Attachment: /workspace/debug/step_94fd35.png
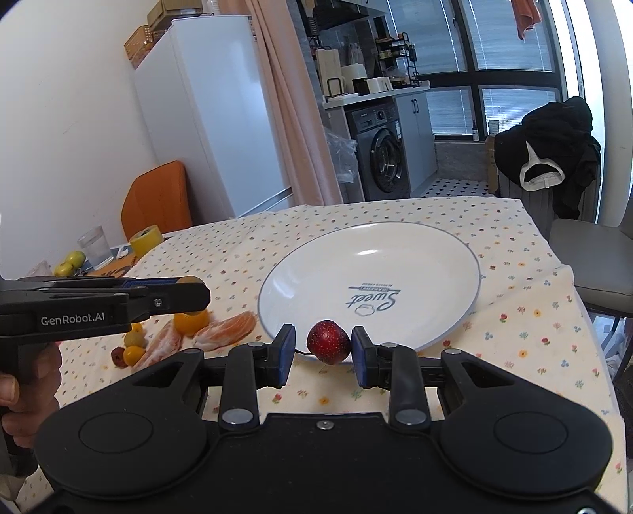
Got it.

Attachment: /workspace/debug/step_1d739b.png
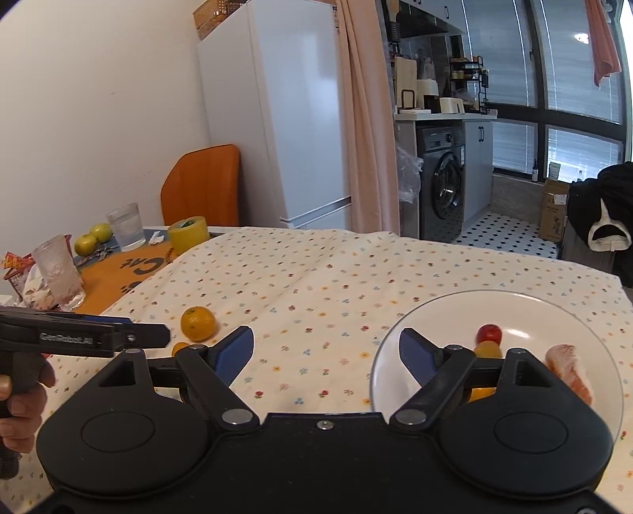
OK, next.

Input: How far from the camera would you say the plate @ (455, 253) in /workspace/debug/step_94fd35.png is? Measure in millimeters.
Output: Approx. 273 millimetres
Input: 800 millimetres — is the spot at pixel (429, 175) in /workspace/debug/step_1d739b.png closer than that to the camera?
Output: Nope
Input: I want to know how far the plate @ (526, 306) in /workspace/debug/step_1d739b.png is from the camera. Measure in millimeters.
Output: Approx. 230 millimetres
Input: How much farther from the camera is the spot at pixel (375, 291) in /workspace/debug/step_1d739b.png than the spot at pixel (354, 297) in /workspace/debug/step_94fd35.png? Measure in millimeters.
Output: 50 millimetres
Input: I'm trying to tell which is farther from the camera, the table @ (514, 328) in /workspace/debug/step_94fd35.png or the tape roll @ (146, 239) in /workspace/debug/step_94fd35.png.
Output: The tape roll
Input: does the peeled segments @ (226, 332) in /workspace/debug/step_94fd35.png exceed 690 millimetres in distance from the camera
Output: Nope
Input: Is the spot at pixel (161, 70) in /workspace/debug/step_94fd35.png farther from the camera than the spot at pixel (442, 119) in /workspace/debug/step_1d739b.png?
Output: Nope
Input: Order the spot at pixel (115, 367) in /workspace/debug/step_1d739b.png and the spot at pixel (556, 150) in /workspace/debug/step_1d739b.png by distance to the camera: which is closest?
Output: The spot at pixel (115, 367) in /workspace/debug/step_1d739b.png
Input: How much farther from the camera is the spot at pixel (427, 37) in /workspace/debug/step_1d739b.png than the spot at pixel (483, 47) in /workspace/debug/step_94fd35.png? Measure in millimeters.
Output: 300 millimetres
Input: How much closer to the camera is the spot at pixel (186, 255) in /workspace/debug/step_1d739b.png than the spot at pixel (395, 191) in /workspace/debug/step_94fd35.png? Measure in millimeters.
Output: 1524 millimetres
